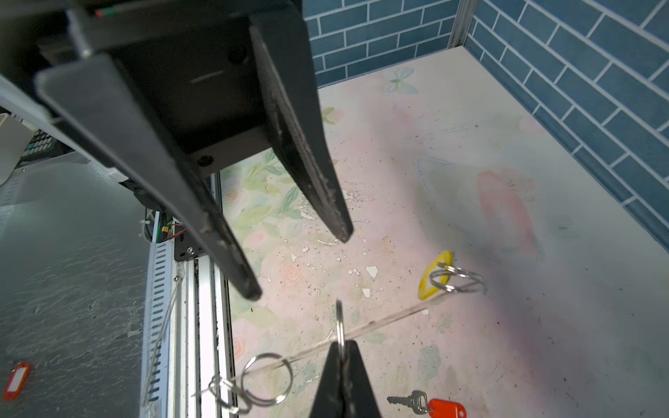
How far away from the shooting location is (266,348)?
36.6 cm

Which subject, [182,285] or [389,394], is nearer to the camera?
[389,394]

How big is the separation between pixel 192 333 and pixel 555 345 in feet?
1.815

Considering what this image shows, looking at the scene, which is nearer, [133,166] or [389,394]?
[133,166]

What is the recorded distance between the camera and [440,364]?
1.112ft

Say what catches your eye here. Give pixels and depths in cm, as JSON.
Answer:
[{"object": "red-tagged key", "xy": [427, 405], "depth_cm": 31.9}]

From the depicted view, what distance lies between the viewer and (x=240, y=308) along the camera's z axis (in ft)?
1.295

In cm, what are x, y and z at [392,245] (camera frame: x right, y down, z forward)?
(9.3, 4.6, 42.2)

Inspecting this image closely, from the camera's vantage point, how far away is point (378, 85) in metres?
0.617

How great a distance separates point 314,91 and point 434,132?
0.514 metres

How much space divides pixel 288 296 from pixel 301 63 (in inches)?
14.43

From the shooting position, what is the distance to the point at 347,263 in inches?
16.31

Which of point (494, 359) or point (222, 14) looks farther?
point (494, 359)

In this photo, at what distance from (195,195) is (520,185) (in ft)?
1.802

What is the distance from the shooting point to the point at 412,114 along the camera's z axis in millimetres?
561

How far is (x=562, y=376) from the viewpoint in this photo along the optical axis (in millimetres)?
322

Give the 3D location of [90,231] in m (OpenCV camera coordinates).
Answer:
(-0.516, 0.025, 0.485)

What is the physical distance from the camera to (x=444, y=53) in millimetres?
655
